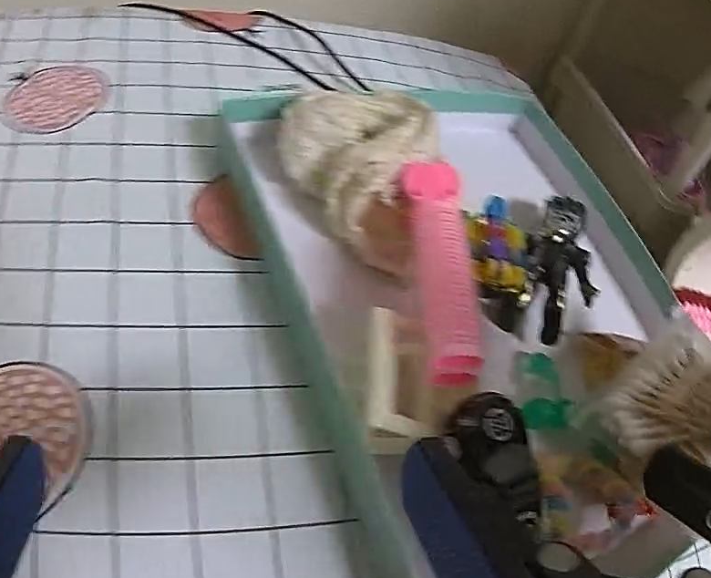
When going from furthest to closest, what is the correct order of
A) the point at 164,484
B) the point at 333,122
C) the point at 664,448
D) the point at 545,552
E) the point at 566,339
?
the point at 566,339
the point at 333,122
the point at 164,484
the point at 664,448
the point at 545,552

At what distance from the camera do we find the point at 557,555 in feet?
0.256

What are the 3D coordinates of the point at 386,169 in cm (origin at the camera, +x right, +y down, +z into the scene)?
(1.5, -5.5, 25.7)

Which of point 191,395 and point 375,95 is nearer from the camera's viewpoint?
point 191,395

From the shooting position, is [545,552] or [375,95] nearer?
[545,552]

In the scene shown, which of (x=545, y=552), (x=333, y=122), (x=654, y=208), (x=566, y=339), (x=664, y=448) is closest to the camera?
(x=545, y=552)

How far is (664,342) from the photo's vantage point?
0.761ft

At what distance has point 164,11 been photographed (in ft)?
1.205

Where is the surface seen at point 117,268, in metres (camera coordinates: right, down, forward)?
(-0.105, -0.009, 0.231)

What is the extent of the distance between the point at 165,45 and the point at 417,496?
13.55 inches

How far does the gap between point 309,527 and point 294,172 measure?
16.4 cm

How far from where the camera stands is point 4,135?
0.836 ft

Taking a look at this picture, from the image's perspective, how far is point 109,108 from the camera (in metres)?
0.290

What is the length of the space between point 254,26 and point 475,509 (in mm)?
387

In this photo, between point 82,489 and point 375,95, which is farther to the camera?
point 375,95

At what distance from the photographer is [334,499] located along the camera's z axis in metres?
0.205

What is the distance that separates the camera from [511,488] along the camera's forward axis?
18.4cm

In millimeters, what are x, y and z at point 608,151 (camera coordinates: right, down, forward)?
(241, -123, 473)

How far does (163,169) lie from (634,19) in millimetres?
516

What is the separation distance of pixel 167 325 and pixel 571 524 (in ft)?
0.655

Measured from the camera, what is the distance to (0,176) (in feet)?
0.784

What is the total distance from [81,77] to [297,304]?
214mm

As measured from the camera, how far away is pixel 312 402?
0.225 m
